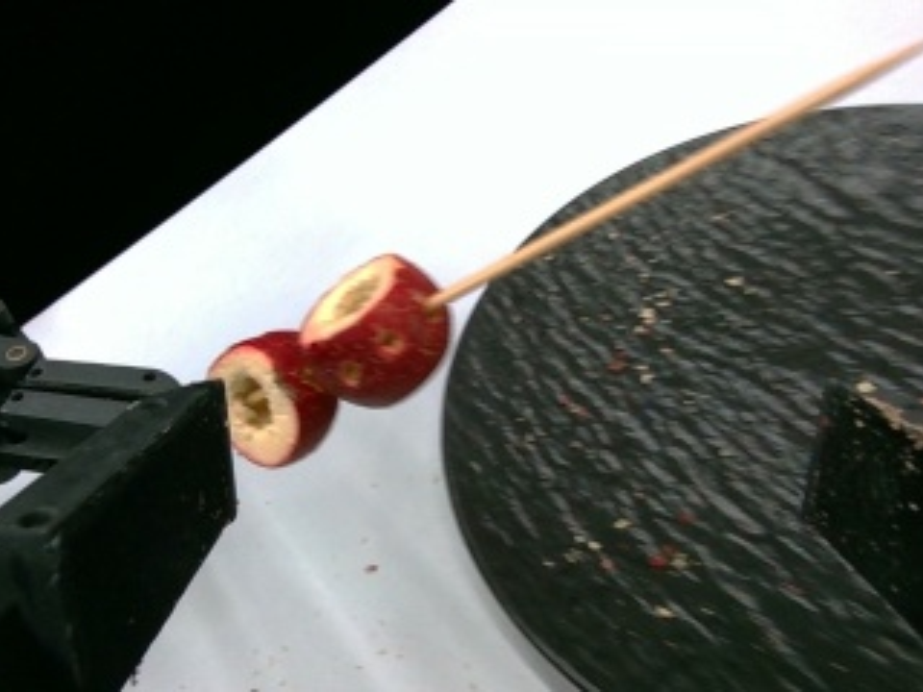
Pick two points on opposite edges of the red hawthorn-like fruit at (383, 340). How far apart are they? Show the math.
Real size ≈ 3.0 cm
Opposite edges: (331, 288), (423, 380)
Size in the image = sqrt((423 - 331)^2 + (380 - 288)^2) = 130 px
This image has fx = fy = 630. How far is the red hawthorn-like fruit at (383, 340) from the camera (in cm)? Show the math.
Depth = focal length * real size / size in the image = 630 * 3.0 / 130 = 14.5 cm
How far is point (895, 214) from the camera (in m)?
0.192
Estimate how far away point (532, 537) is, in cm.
16.9
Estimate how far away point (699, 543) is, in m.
0.157
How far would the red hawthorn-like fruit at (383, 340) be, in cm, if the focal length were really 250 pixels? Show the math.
Depth = focal length * real size / size in the image = 250 * 3.0 / 130 = 5.8 cm
